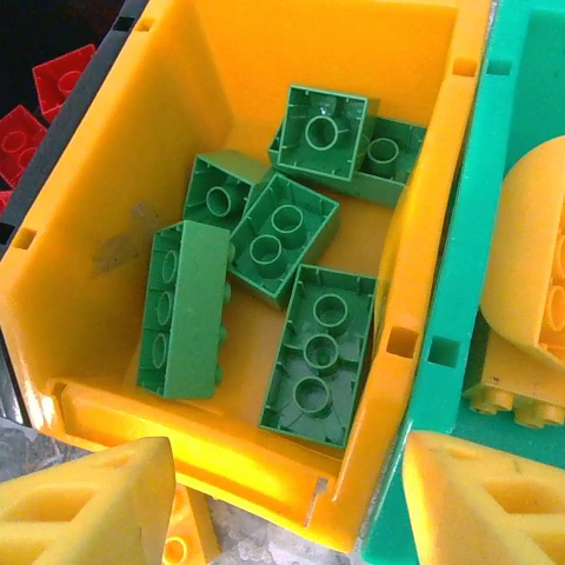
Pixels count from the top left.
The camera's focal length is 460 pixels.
> Right or left — which way should the gripper go to back away from the green bin at pixel (x=494, y=154)?
left
> Would advancing the gripper 30 mm along its pointing direction carry the fingertips beyond the point level with the green bin at pixel (x=494, y=154)?
No.
